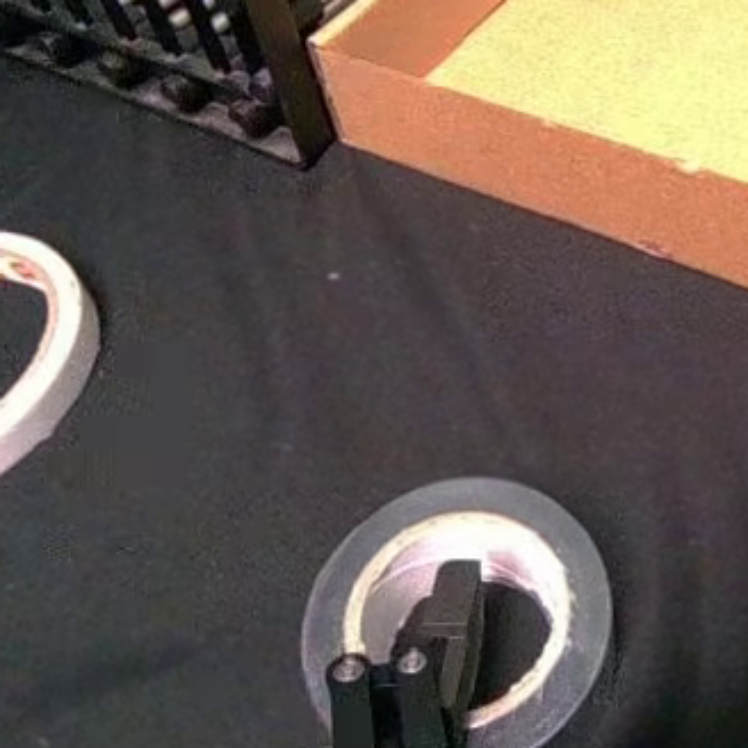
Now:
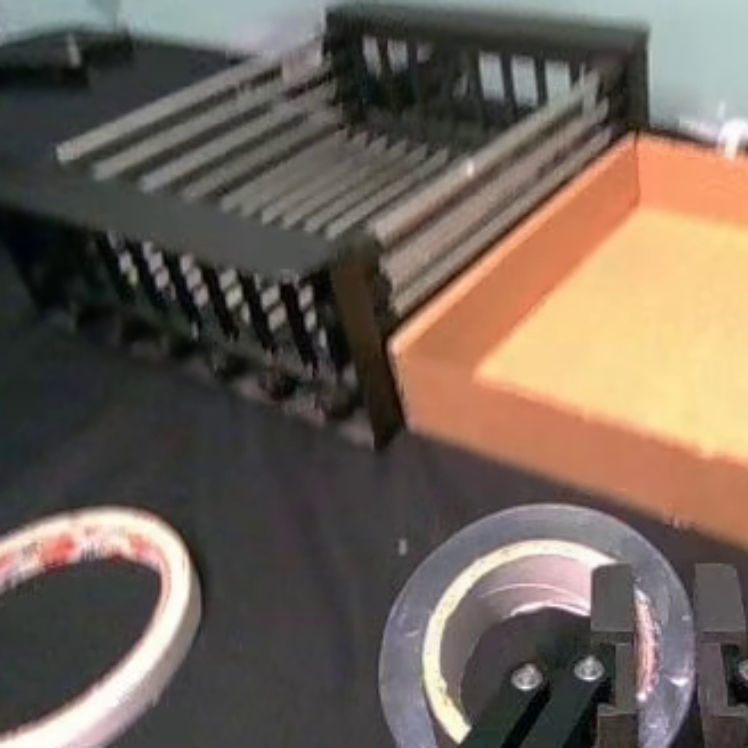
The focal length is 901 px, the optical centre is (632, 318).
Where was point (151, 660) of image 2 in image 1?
[41, 389]
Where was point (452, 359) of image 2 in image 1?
[389, 61]
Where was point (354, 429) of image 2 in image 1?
[276, 146]
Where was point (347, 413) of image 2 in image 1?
[268, 129]
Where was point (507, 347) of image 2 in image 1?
[457, 52]
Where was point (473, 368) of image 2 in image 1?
[414, 73]
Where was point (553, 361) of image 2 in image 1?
[512, 72]
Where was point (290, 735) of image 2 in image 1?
[201, 476]
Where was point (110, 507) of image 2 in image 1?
out of view
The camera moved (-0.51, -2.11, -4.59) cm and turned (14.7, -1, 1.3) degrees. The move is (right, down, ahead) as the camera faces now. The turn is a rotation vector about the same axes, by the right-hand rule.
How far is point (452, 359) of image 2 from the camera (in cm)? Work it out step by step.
In image 1: (389, 61)
Lens distortion: small
Corrected for the turn = (389, 61) rotated by (-14.7, 1, -1.3) degrees = (412, 304)
Shift in y = 304 − 359 = -55 px
Pixels from centre = 304 − 318 = -14 px
Depth = (focal length × move down − pixels from centre × move ahead) / shift = (901 × (-2.11) − (-14) × (-4.59)) / (-55) = (-1901.11 − 64.26) / (-55) = -1965.37 / (-55) = 35.7 cm
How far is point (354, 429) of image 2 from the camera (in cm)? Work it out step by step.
In image 1: (276, 146)
Lens distortion: small
Corrected for the turn = (276, 146) rotated by (-14.7, 1, -1.3) degrees = (298, 387)
Shift in x = 298 − 354 = -56 px
Pixels from centre = 298 − 632 = -334 px
Depth = (focal length × move right − pixels from centre × move ahead) / shift = (901 × (-0.51) − (-334) × (-4.59)) / (-56) = (-459.51 − 1533.06) / (-56) = -1992.57 / (-56) = 35.6 cm
